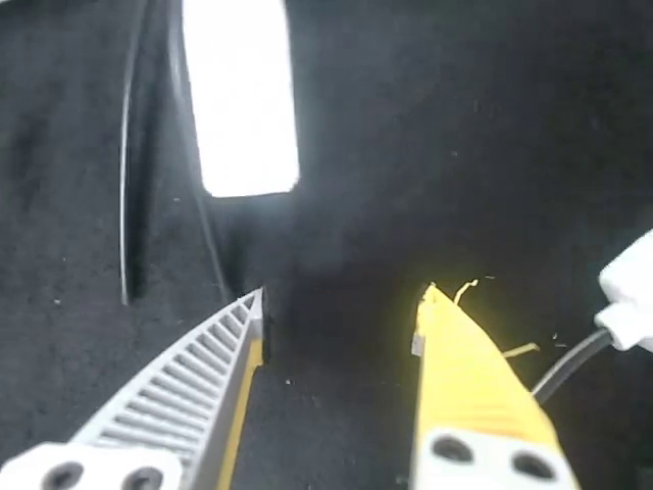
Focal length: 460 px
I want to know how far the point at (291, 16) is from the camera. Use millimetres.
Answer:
It's roughly 124 mm from the lens.
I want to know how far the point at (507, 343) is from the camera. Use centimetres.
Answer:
That's 13.7 cm.
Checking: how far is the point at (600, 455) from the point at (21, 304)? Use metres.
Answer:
Around 0.179 m, point to point.
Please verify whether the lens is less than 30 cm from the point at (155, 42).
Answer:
Yes
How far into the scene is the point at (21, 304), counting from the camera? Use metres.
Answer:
Maybe 0.136 m.
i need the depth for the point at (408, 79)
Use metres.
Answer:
Its depth is about 0.127 m.
